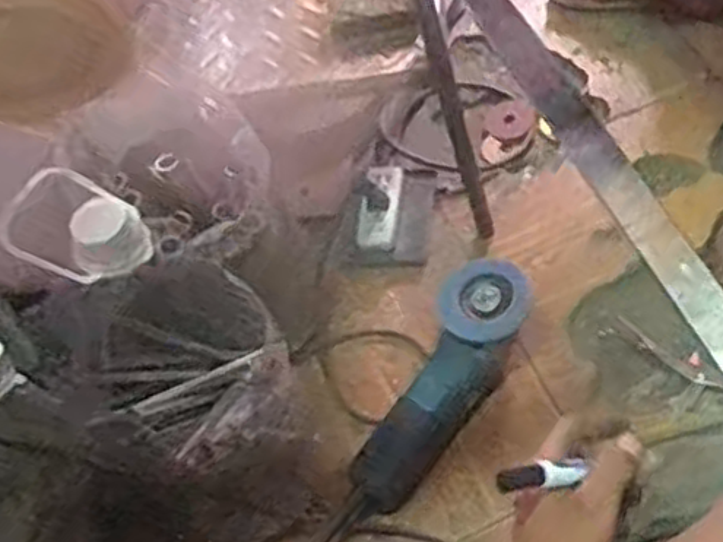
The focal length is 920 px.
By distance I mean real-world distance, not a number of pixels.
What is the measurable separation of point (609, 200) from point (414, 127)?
2.358ft

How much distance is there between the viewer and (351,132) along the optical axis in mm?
1144

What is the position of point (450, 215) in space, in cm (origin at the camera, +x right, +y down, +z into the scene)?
(10.6, -6.5, 108.4)

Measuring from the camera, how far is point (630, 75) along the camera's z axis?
3.848 ft

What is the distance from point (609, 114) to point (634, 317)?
308mm

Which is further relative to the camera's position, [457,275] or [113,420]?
[457,275]

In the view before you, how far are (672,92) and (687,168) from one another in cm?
13.1

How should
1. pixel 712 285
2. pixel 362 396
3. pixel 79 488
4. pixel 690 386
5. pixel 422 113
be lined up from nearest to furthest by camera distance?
pixel 712 285
pixel 79 488
pixel 690 386
pixel 362 396
pixel 422 113

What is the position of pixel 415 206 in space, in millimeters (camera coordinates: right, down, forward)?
(65, -75, 1086)

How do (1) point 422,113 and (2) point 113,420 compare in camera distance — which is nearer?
(2) point 113,420

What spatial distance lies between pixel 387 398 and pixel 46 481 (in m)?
0.346

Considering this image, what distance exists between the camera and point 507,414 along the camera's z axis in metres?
0.928

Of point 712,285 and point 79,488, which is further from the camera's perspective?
point 79,488

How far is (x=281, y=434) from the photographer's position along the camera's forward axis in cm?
87.2

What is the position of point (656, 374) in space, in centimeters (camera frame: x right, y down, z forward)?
(31.1, 10.9, 93.1)

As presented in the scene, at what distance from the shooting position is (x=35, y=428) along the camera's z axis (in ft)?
2.381

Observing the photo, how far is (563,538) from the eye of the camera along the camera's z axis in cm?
49.7

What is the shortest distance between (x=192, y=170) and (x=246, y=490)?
307 mm

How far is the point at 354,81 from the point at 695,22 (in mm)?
555

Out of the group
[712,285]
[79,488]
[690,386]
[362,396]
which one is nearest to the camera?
[712,285]

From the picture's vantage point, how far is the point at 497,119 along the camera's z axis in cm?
116.5

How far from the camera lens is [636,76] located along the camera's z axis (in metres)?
1.172

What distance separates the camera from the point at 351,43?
96.1 centimetres
